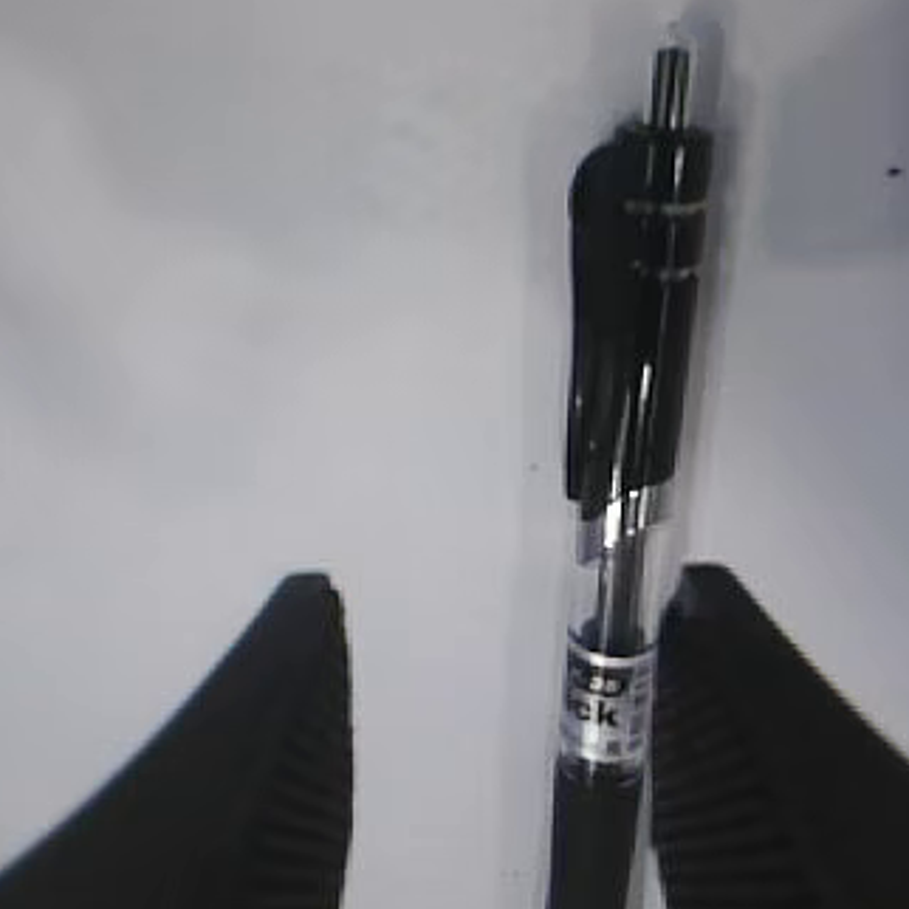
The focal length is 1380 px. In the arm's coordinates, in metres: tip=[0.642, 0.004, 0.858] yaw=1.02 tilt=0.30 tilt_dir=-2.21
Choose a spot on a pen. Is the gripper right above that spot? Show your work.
Pen: pixel (642, 182)
Spot straight below the gripper: (606, 374)
Offset right in the image ≈ 0.003 m
Offset up in the image ≈ 0.024 m
Image right, in the arm's axes = (cos(yaw), sin(yaw)) = (cos(1.02), sin(1.02)) = (0.523, 0.852)
Image up, in the arm's axes = (-sin(yaw), cos(yaw)) = (-0.852, 0.523)
Move = offset right × image right + offset up × image up = 0.003 × (0.523, 0.852) + 0.024 × (-0.852, 0.523) = (-0.019, 0.015) m
Goal = tip + move = (0.642, 0.004) + (-0.019, 0.015) = (0.623, 0.019) m
Length of the move = √((-0.019)² + 0.015²) = 0.024 m
Lined up (within 0.02 m)? 0.024 ≥ 0.02, so no
